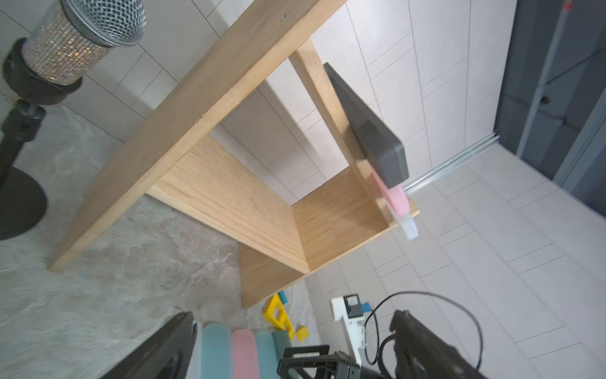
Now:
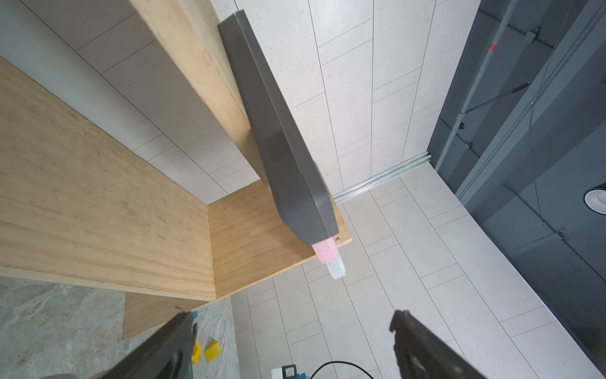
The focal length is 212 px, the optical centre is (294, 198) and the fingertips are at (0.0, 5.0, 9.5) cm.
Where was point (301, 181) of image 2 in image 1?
[386, 139]
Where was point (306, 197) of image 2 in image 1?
[389, 147]
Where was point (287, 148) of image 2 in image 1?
[374, 126]
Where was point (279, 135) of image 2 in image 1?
[368, 122]
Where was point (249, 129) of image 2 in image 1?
[348, 124]
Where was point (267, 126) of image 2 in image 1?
[359, 119]
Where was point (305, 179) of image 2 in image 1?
[387, 138]
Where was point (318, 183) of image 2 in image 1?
[395, 139]
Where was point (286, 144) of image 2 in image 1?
[373, 125]
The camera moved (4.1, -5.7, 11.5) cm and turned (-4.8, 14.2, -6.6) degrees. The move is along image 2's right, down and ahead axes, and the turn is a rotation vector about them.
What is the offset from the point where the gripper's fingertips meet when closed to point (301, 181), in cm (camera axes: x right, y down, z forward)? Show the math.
Match in image 1: (386, 139)
Lens distortion: small, but non-square pixels can throw off triangulation
Depth by eye ≈ 10.8 cm
Right of the camera = (x − centre x) × depth / focal length = (301 − 294) × 10.8 / 212 = 0.4 cm
Down from the camera = (y − centre y) × depth / focal length = (181 − 198) × 10.8 / 212 = -0.9 cm
From the fingertips = (right, down, depth) − fingertips = (0.4, -0.9, 10.8) − (0.0, 5.0, 9.5) = (0.4, -5.9, 1.3) cm
Between the fingers? no
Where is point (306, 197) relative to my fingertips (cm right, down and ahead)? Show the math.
Match in image 1: (389, 147)
Lens distortion: small, but non-square pixels can throw off triangulation
Depth by eye ≈ 10.4 cm
Right of the camera = (x − centre x) × depth / focal length = (306 − 294) × 10.4 / 212 = 0.6 cm
Down from the camera = (y − centre y) × depth / focal length = (197 − 198) × 10.4 / 212 = 0.0 cm
From the fingertips = (right, down, depth) − fingertips = (0.6, 0.0, 10.4) − (0.0, 5.0, 9.5) = (0.6, -5.0, 0.9) cm
Between the fingers? no
